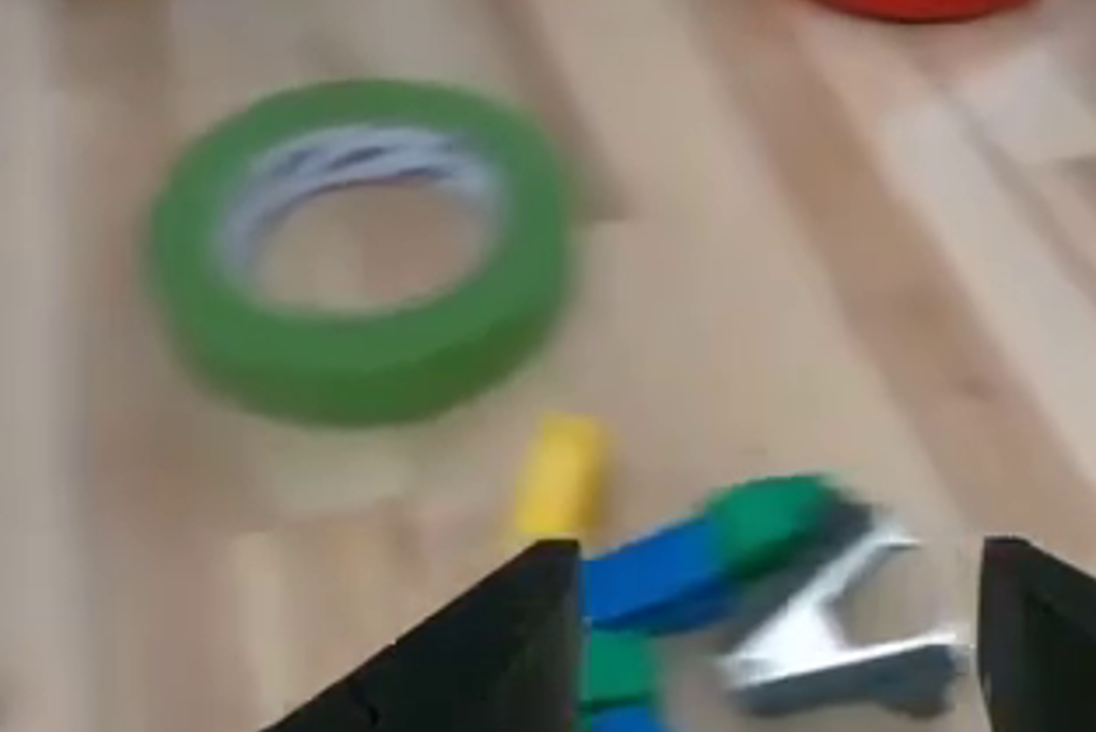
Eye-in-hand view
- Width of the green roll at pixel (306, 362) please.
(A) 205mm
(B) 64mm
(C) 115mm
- (C)
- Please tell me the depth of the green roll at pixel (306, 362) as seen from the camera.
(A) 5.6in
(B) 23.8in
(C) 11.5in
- (C)
